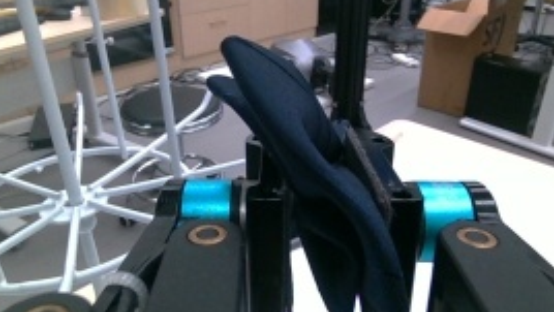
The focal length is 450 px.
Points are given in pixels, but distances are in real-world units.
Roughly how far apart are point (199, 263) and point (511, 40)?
265.2 centimetres

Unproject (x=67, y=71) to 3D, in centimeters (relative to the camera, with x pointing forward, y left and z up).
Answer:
(176.7, 83.9, 34.0)

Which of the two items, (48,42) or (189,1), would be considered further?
(189,1)

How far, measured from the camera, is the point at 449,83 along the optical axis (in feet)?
7.334

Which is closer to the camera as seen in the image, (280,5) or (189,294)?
(189,294)

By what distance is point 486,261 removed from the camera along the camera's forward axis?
0.225 feet

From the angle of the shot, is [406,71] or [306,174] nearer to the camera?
[306,174]

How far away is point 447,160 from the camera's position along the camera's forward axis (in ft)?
2.074

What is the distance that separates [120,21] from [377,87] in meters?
1.660

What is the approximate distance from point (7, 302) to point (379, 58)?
8.742 ft

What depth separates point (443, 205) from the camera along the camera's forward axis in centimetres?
8.8

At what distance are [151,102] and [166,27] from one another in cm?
143.6

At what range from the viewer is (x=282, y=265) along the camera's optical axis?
91 millimetres

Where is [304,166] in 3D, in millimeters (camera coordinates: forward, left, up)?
(88, -5, -2)

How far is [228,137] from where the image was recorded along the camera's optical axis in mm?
2093

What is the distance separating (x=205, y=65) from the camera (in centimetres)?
296.4

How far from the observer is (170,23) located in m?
2.671

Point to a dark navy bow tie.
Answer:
(304, 176)
